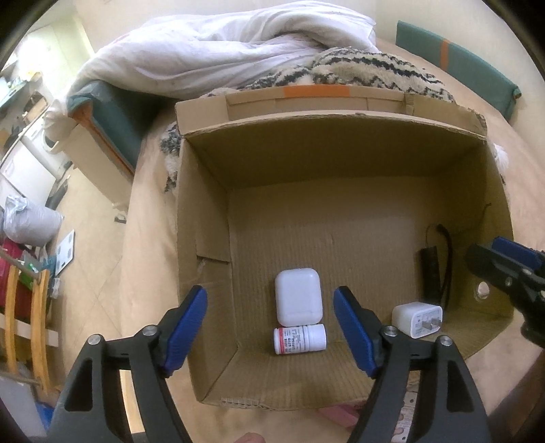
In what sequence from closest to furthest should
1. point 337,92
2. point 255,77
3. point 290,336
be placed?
point 290,336 < point 337,92 < point 255,77

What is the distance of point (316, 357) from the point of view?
164 mm

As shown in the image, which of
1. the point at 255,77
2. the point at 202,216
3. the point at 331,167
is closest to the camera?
the point at 202,216

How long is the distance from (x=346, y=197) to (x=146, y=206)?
0.997 feet

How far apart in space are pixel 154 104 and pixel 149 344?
2.060 ft

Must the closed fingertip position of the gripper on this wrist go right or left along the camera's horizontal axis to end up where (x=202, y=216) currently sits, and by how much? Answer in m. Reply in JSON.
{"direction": "left", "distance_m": 0.051}

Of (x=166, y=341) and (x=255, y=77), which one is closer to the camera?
(x=166, y=341)

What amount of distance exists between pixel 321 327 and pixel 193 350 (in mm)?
118

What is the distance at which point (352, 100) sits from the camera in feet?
0.846

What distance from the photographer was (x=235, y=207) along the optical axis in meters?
0.227

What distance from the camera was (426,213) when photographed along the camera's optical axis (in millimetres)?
203

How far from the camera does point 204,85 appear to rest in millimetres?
359

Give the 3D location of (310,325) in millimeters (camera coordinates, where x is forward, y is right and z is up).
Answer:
(181, 38, -88)

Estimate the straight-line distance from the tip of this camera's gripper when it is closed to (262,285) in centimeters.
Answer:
8.1

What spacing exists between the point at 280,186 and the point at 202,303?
15.6 centimetres

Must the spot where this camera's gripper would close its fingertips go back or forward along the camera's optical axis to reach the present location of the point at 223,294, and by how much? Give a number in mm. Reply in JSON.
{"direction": "forward", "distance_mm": 54}

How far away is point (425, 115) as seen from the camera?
20.5cm

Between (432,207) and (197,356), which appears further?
(432,207)

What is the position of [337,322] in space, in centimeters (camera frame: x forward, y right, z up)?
(19.1, 6.8, -9.2)

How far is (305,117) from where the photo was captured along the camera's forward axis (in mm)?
124

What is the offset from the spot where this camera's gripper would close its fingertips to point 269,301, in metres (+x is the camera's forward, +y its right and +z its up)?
(0.074, 0.000, -0.035)

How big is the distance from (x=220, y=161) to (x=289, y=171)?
68 mm

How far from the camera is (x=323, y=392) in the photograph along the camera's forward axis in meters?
0.105

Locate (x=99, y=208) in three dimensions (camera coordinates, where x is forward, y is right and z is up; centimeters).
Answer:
(102.7, -111.2, 15.6)

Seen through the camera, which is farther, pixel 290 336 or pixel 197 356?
pixel 290 336

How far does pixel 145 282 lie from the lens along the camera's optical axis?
241 millimetres

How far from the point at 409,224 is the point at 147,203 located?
38.4cm
